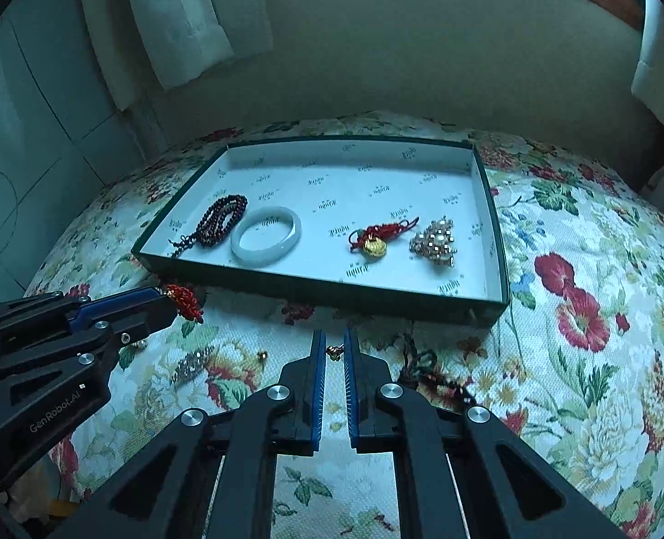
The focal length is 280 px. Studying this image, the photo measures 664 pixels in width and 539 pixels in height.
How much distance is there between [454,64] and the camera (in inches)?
15.19

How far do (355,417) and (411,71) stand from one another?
56.7 centimetres

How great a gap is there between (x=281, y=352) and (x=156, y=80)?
0.688 m

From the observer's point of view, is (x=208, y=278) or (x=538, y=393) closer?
(x=538, y=393)

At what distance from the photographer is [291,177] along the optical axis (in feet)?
1.067

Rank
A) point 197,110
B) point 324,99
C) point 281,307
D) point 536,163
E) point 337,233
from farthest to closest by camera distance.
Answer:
point 197,110 > point 324,99 > point 536,163 > point 337,233 > point 281,307

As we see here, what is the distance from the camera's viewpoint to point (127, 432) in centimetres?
15.1

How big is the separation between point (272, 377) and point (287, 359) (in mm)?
16

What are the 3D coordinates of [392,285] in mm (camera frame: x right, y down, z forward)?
(46, 12, 209)

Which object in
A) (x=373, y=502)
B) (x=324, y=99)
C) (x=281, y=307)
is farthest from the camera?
(x=324, y=99)

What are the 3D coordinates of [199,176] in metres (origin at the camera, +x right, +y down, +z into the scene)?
(-0.171, -0.120, 0.319)

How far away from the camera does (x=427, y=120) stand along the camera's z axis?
1.358ft

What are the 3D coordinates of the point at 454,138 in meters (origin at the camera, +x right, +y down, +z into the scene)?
(0.192, -0.205, 0.373)

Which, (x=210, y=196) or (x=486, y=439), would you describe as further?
(x=210, y=196)

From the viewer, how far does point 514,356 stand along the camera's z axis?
0.156 m

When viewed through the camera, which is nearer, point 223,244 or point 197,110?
point 223,244

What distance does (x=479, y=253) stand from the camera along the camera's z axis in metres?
0.214

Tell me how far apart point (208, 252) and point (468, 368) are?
0.250 meters

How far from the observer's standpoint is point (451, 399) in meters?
0.149

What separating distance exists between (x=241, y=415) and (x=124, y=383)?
20.2 cm

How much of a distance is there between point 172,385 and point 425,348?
0.190 metres

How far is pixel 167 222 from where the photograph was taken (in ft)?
0.911

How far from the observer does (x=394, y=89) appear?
46.0 centimetres
